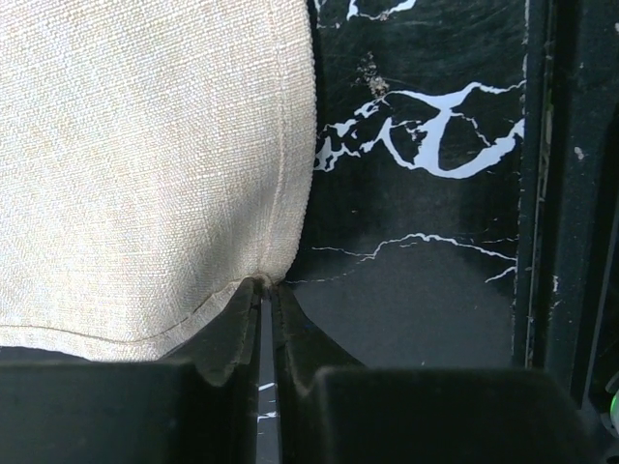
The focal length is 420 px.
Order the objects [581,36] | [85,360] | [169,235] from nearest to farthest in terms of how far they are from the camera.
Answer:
[581,36] < [169,235] < [85,360]

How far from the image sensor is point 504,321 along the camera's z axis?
0.152 metres

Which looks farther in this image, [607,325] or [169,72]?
[607,325]

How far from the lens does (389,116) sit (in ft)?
0.381

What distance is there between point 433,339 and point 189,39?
0.130 m

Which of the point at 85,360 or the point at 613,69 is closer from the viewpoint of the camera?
the point at 613,69

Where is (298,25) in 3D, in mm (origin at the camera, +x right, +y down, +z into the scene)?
(-3, -51, 104)

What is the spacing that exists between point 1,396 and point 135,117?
0.339 ft

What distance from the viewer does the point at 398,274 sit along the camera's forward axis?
14.4 centimetres

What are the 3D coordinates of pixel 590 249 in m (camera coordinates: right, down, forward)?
(0.087, 0.006, 0.137)

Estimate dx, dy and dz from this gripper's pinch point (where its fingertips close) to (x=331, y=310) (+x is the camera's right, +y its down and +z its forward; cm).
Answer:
(2.3, 1.0, 0.6)

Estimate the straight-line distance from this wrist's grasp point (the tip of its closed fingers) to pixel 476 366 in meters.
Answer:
0.086

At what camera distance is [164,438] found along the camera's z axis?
31 mm

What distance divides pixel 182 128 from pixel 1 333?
5.17 inches

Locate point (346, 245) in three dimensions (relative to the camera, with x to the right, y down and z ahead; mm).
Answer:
(12, 4, 139)

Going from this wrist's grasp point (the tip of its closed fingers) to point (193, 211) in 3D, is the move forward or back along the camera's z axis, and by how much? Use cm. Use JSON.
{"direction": "back", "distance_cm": 1.9}

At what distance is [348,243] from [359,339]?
0.044 meters

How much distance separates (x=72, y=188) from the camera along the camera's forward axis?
0.132 m

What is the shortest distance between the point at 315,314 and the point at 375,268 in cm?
3.0

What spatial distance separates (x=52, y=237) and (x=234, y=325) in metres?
0.090

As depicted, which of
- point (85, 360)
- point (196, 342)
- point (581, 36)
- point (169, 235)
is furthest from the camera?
point (85, 360)

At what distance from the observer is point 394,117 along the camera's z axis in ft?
0.381

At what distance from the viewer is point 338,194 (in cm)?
12.9

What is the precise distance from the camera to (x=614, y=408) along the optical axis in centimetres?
14.8

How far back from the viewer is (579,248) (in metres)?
0.137

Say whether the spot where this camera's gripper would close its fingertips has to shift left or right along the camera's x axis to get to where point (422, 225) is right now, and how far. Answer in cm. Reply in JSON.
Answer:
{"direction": "right", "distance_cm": 5.0}

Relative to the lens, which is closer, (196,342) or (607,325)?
(196,342)
